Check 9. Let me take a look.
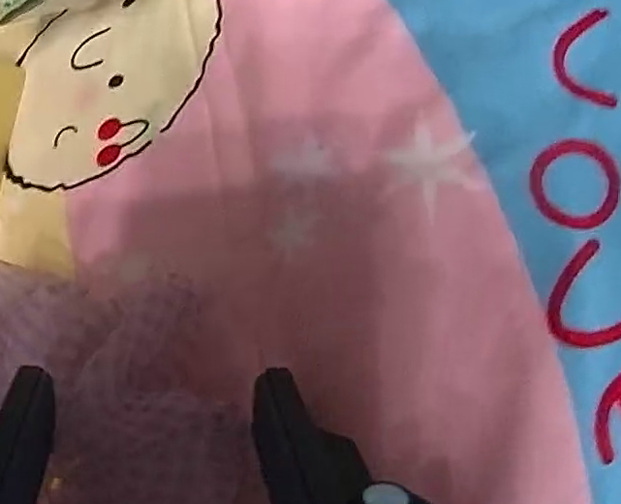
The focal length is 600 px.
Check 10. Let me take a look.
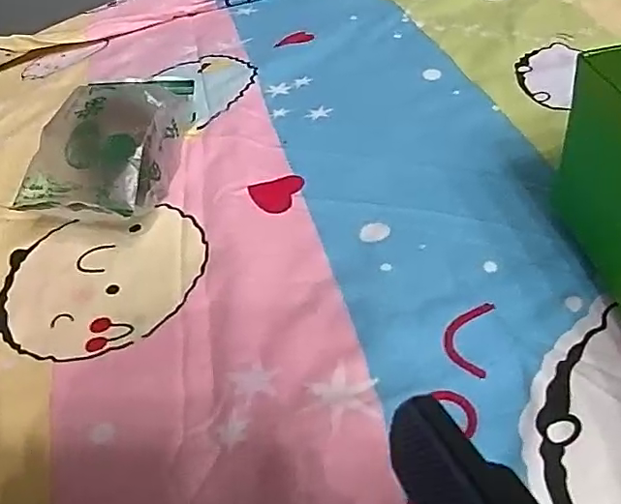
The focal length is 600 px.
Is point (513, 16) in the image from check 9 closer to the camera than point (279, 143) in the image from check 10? Yes.
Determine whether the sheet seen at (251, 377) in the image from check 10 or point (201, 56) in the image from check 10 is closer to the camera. The sheet seen at (251, 377) in the image from check 10.
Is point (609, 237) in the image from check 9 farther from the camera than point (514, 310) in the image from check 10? No.
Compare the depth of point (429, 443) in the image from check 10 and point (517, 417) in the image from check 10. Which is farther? Point (517, 417) in the image from check 10.
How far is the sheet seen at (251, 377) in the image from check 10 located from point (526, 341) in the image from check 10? 4.0in.
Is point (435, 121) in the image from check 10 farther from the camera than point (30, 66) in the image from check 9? Yes.
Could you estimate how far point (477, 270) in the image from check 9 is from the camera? 5.1in.
